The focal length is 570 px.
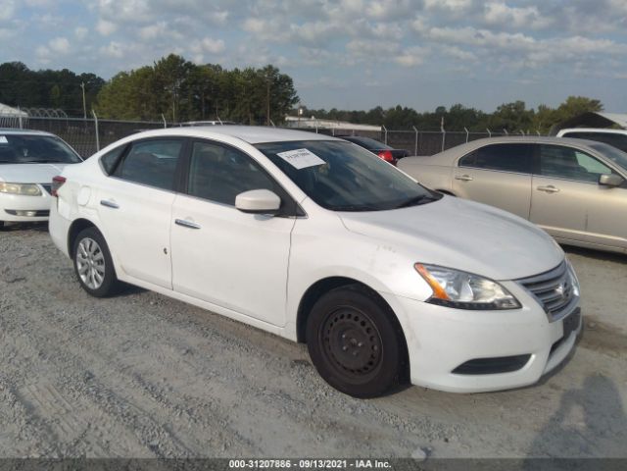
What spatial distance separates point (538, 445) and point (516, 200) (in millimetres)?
4871

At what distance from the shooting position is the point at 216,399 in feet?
11.4

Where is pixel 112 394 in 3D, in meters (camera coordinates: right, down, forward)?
(-1.24, 0.98, 3.52)

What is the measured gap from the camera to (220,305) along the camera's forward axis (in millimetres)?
4160

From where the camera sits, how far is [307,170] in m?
4.05

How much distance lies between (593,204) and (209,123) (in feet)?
38.6

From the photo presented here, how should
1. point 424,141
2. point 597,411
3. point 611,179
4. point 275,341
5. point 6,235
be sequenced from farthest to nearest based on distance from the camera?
point 424,141
point 6,235
point 611,179
point 275,341
point 597,411

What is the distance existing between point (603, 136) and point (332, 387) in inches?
383

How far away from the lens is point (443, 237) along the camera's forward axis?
11.3 ft

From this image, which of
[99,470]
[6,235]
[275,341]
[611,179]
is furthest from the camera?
[6,235]

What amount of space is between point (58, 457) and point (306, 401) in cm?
138

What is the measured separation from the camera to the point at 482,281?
124 inches

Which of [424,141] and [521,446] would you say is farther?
[424,141]

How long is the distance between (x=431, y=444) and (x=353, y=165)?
7.25ft

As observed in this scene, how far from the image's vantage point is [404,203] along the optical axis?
4168mm

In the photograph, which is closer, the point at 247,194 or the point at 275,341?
the point at 247,194

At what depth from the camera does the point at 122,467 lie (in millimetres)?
2801

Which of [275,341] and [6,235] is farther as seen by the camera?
[6,235]

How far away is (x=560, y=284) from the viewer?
349 cm

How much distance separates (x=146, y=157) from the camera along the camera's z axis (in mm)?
4852

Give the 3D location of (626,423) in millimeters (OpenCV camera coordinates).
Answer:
(1789, 1072, 3264)

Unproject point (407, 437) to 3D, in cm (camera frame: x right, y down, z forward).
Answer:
(51, 109, 310)

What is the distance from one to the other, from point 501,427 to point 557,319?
70cm
